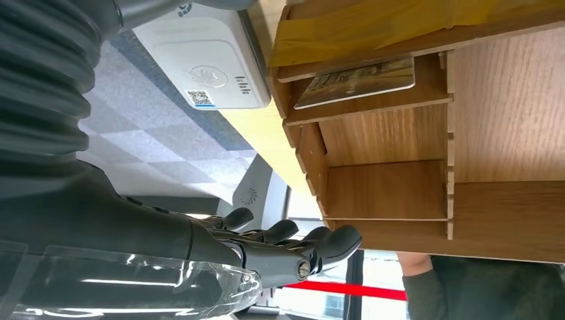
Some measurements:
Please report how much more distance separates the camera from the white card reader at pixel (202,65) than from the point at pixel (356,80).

Along the optical axis, the white card reader at pixel (202,65) is offset behind the point at pixel (356,80) by 90 millimetres.

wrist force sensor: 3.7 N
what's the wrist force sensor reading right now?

the wrist force sensor reads 3.7 N.

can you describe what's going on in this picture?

a dark robotic arm and hand with black-tipped fingers reaches in from the left, next to a wooden unit with open compartments. a card with a picture on it sits in one compartment, and a white device with a qr code label is nearby. the view looks rotated, and part of a person in dark clothing shows at the lower right.

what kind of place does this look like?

it looks like an indoor room with grey checkered flooring and big windows.

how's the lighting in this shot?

it's fairly bright overall, with the windows at the bottom looking washed out.

